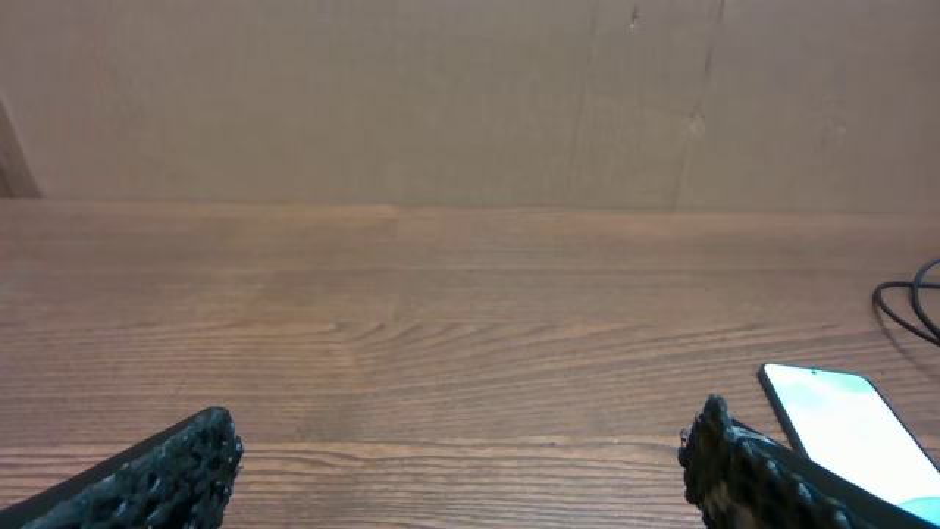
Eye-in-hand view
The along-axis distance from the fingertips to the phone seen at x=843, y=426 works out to 16.2 centimetres.
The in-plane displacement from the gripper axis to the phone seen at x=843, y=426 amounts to 24.5 centimetres to the right and 16.0 centimetres down.
